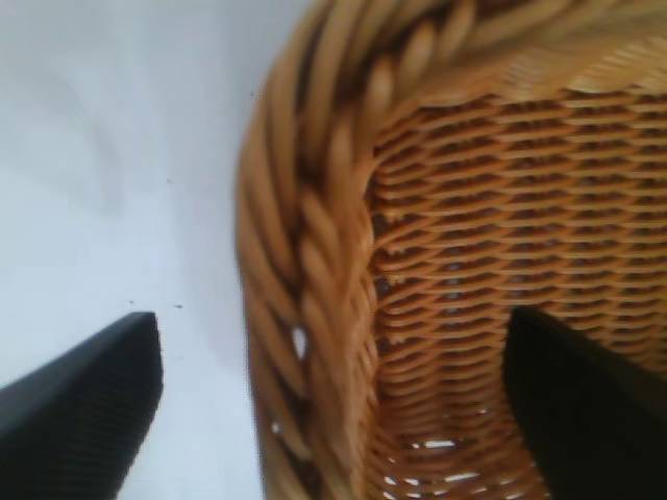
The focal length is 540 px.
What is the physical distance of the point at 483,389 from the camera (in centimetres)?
18.6

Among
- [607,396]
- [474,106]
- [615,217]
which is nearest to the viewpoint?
[607,396]

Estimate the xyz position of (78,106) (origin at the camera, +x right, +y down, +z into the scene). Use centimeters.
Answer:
(-7.1, -3.5, 14.9)

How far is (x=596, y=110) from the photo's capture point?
0.156 metres

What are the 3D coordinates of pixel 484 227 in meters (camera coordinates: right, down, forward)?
(0.044, -0.002, 0.163)

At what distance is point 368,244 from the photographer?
0.153m

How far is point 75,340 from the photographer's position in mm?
168

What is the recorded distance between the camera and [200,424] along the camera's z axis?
18.8 centimetres

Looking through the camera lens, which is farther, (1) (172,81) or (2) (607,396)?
(1) (172,81)

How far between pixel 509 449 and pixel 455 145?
11.3cm

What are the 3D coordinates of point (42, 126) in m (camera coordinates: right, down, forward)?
(-0.081, -0.030, 0.148)

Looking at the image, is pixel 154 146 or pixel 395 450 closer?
pixel 154 146

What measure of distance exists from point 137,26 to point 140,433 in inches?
4.10

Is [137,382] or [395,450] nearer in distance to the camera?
[137,382]

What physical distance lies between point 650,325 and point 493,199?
0.277 ft

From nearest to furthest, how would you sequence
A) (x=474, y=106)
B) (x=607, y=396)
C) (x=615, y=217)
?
(x=607, y=396) < (x=474, y=106) < (x=615, y=217)

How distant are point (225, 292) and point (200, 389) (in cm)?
3.7

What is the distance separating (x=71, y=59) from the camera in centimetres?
14.5

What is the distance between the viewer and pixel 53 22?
0.141 metres

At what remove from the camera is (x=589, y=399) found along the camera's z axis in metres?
0.090

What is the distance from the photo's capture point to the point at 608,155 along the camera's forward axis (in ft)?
0.533

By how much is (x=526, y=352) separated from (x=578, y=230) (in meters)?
0.075

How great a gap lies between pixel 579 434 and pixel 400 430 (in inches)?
3.95
